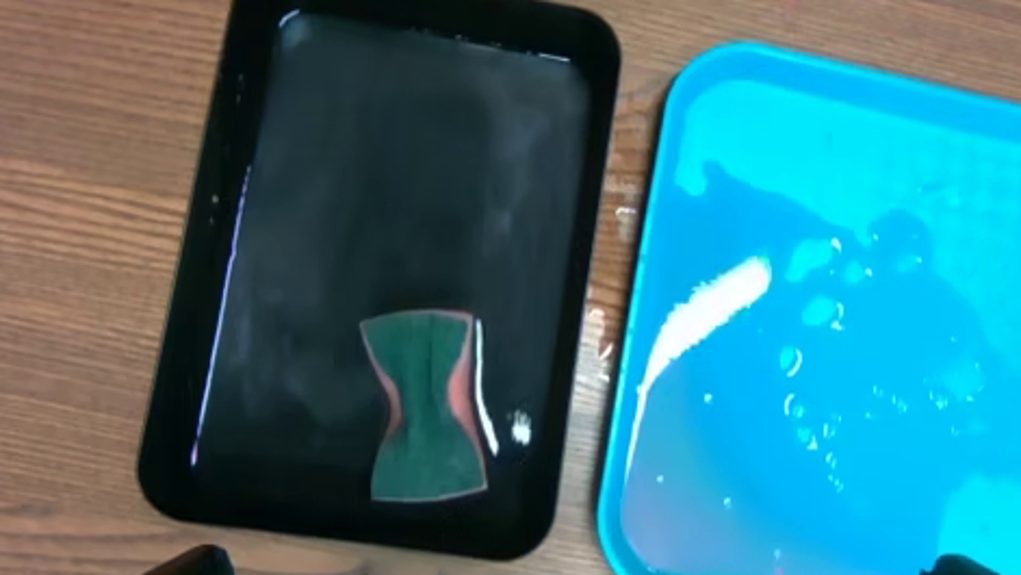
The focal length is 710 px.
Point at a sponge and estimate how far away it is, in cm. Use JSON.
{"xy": [419, 341], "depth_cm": 33.2}
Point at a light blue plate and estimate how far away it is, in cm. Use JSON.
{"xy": [946, 365], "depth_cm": 39.5}
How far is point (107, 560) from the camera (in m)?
0.34
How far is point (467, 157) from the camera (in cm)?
37.2
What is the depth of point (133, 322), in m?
0.35
